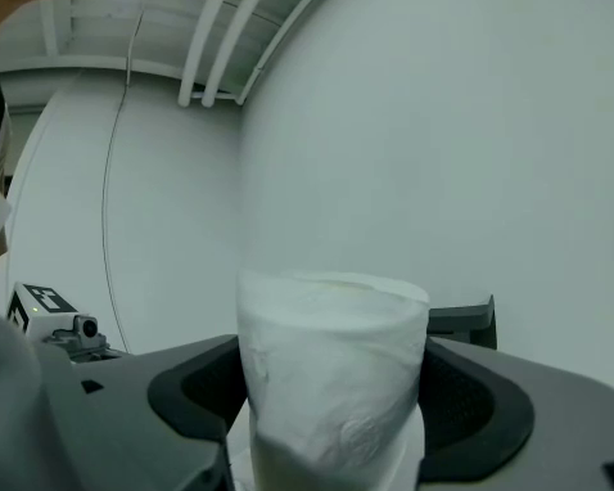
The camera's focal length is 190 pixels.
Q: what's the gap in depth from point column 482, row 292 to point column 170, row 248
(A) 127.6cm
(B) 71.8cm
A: B
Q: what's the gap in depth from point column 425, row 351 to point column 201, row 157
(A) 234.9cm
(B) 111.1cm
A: B
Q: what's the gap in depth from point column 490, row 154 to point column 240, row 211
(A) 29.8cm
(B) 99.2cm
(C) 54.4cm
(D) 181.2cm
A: B
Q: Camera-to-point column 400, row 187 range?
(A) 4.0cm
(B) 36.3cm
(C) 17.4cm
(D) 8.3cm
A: B
